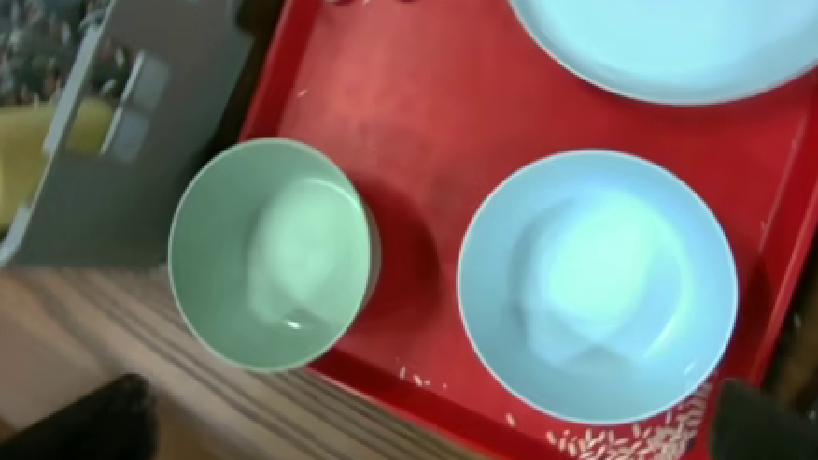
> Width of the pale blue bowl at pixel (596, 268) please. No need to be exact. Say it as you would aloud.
one hundred nineteen millimetres
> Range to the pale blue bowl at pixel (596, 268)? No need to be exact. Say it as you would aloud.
three hundred six millimetres
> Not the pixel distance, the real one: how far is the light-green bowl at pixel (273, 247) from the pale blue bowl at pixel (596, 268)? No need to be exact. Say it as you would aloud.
one hundred eighty-five millimetres
